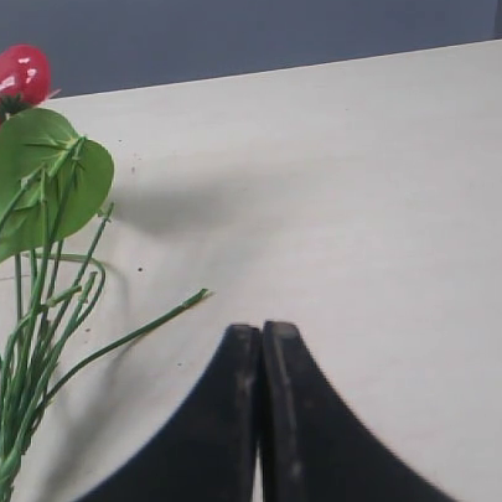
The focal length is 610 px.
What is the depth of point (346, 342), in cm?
35.2
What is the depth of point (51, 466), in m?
0.305
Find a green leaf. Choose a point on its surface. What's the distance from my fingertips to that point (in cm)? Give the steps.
Where the fingertips would meet: at (262, 364), depth ≈ 12.0 cm
Green leaf: at (39, 143), depth ≈ 37.2 cm
Forward = object depth - fingertip depth = 37.2 - 12.0 = 25.2 cm
Right of the fingertips ≈ -13.6 cm
Down from the fingertips ≈ -6.8 cm
Straight-line distance = √(forward² + right² + down²) = √(25.2² + (-13.6)² + (-6.8)²) = 29.4 cm
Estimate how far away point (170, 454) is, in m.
0.073
